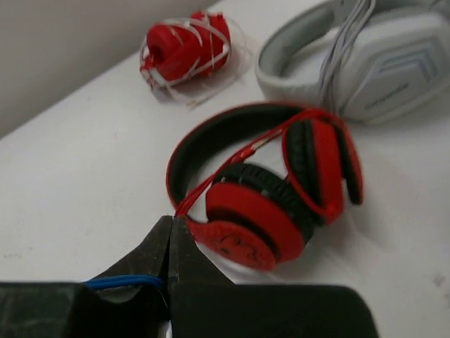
Camera-to-white headphones near (377, 76) range? I need it in centimeters. No need to be exact.
Answer: Roughly 29 cm.
The distance from the gripper fingertips to the red-and-black headphones near (263, 214) is what? I need it in centimeters. No need to be exact.
Answer: Distance is 10 cm.
how far sideways is the white headphones near (377, 76) from the tool tip
I need it in centimeters. No need to be exact.
Answer: About 17 cm to the right, I think.
